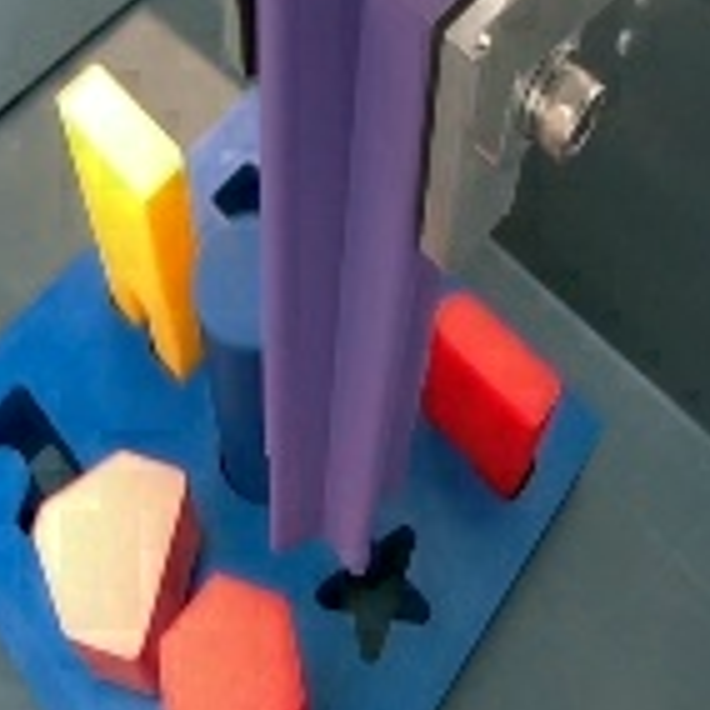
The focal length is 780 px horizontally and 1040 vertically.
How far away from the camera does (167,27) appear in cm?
51.3

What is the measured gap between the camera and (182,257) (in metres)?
0.312

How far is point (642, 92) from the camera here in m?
0.365

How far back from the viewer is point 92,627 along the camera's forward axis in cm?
26.7

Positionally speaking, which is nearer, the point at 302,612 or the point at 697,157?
the point at 302,612

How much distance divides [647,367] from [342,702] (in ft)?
0.721

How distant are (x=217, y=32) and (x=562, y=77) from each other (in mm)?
441

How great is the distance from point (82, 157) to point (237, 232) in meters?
0.077

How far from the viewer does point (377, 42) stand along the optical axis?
4.60 inches

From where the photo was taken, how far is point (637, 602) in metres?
0.382

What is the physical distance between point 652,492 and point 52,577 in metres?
0.287

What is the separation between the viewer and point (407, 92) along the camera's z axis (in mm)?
117

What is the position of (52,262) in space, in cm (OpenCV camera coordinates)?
(-17.4, -4.0, 44.0)

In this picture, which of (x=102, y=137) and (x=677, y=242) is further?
(x=677, y=242)

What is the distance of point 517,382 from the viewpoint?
1.006 ft

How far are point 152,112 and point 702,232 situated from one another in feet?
1.058

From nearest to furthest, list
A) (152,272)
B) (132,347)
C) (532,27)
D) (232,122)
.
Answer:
(532,27) < (152,272) < (132,347) < (232,122)

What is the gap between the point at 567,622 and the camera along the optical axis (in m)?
0.377

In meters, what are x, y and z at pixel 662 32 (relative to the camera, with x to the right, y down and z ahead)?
(0.139, -0.109, 0.348)

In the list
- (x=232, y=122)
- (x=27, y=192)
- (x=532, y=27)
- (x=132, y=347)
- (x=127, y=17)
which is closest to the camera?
(x=532, y=27)

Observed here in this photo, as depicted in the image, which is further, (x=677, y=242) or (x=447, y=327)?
(x=677, y=242)

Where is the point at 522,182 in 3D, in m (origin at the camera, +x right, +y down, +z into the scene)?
(0.092, -0.072, 0.430)

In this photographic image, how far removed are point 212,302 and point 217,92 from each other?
0.865 ft
